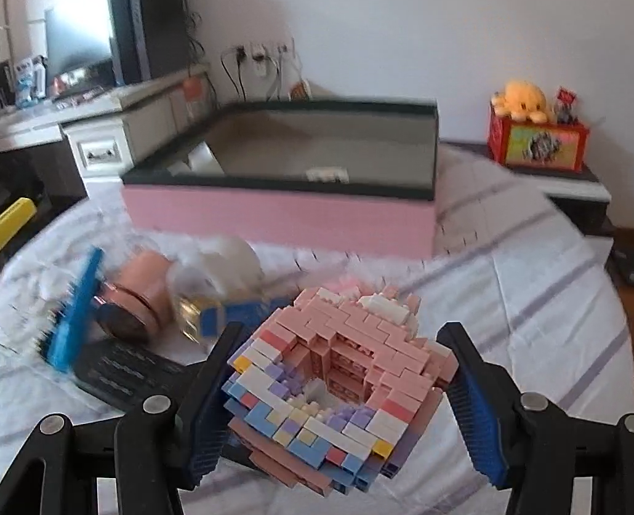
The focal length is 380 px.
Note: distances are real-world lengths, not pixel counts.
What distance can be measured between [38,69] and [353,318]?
2327mm

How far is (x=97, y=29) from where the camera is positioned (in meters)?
1.182

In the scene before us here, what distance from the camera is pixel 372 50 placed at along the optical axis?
3.913 feet

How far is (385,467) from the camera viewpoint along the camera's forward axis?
0.078m

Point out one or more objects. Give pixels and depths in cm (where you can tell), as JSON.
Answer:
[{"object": "pastel brick ring model", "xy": [343, 360]}, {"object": "blue highlighter box", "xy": [71, 312], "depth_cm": 21.9}, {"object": "yellow highlighter box", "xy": [2, 228]}, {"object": "orange plush", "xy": [521, 98], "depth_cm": 99.1}]

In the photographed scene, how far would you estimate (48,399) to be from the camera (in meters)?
0.184

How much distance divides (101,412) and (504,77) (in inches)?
56.27

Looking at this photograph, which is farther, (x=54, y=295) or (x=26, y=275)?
(x=26, y=275)

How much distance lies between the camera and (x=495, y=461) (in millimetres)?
63

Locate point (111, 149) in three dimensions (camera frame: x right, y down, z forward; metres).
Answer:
(-0.657, -0.330, 1.041)

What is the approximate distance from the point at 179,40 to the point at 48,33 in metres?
0.800

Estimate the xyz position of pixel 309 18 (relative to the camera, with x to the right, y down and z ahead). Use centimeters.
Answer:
(-3.8, -85.2, 116.9)

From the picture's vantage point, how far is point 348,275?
26.5cm

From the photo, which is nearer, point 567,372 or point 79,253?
point 567,372

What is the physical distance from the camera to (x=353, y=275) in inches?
10.40

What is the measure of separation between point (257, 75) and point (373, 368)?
1.456 m

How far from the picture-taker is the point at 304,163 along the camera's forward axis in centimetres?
41.9
